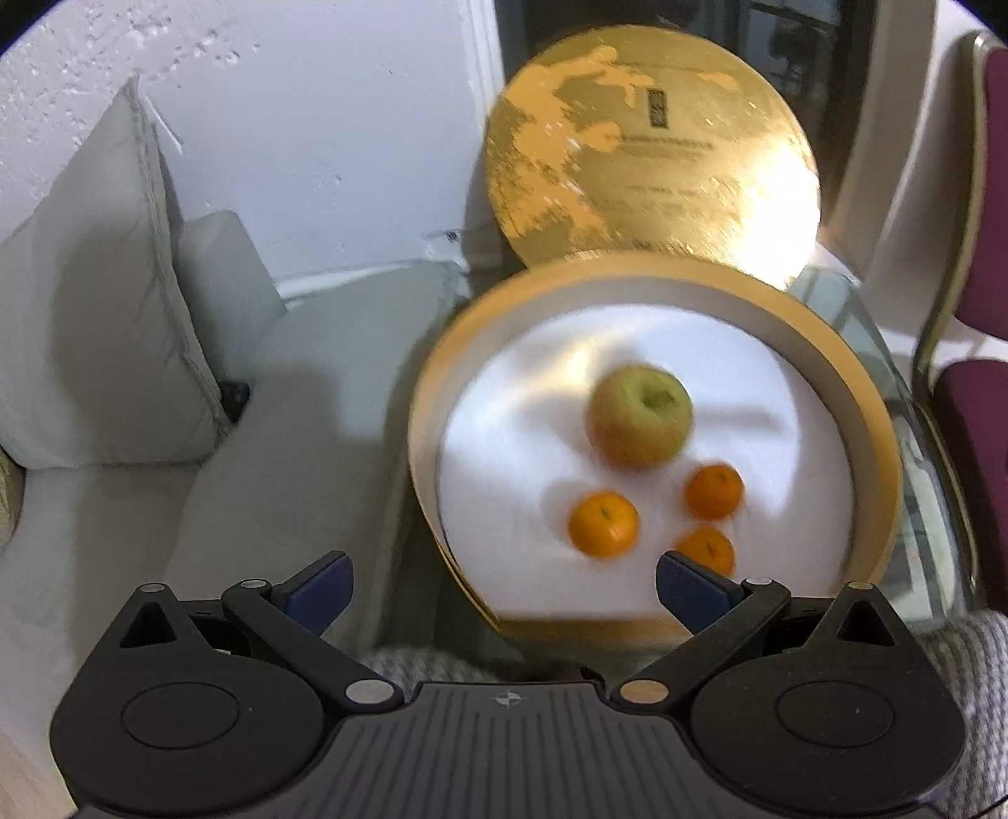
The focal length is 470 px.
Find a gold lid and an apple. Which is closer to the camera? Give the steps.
Gold lid: at (642, 137), depth ≈ 39.2 cm
Apple: at (638, 419), depth ≈ 29.9 cm
Depths: 29.9 < 39.2
Answer: apple
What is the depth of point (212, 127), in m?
0.39
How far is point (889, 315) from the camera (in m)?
0.53
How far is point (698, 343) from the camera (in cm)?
40.4
